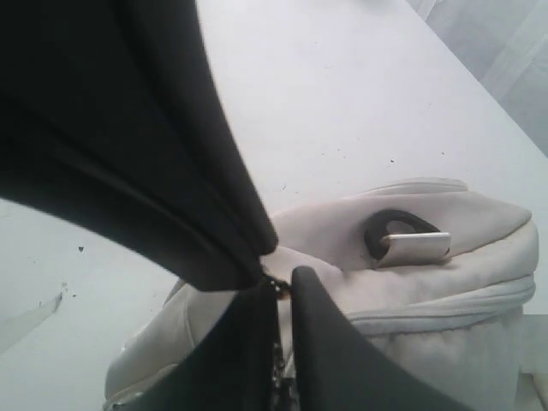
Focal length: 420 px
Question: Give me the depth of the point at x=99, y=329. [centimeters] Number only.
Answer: 32.0

